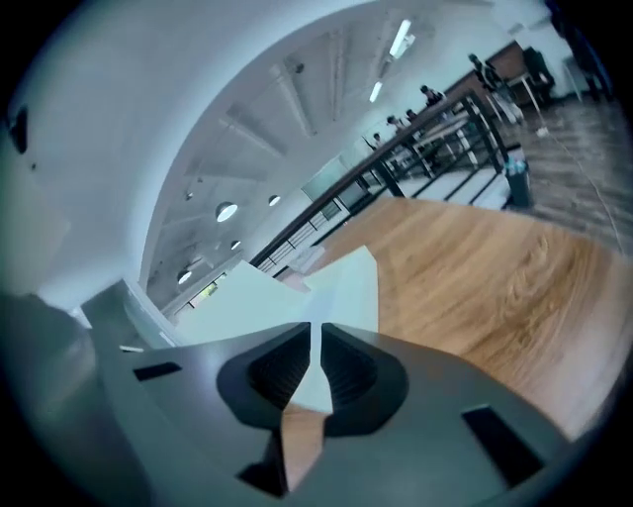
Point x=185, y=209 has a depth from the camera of 326.1 cm.
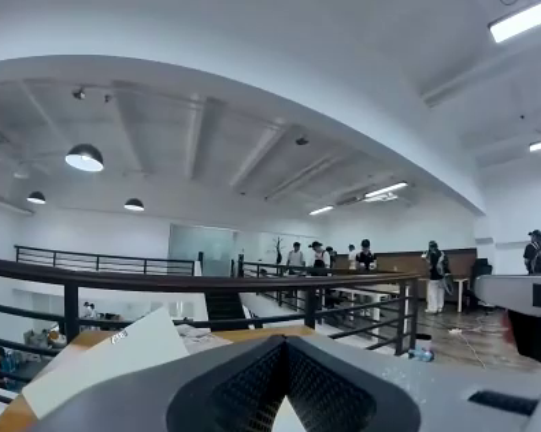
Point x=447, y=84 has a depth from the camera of 207.5 cm.
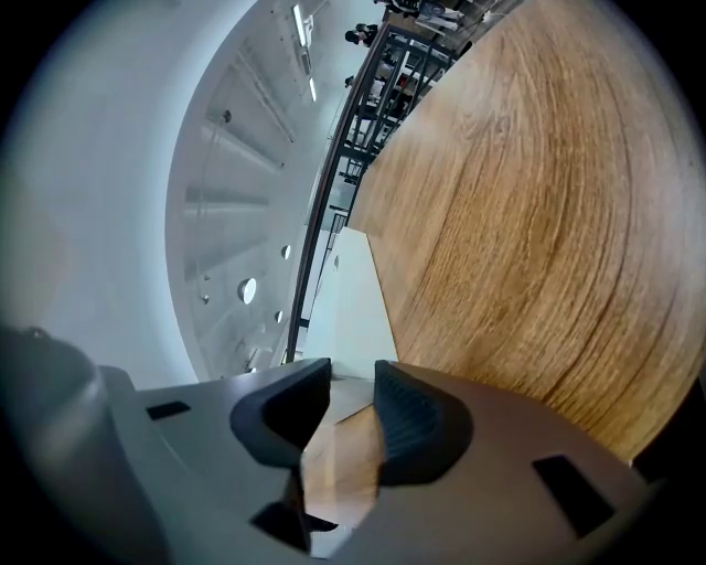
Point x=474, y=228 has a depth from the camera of 8.6 cm.
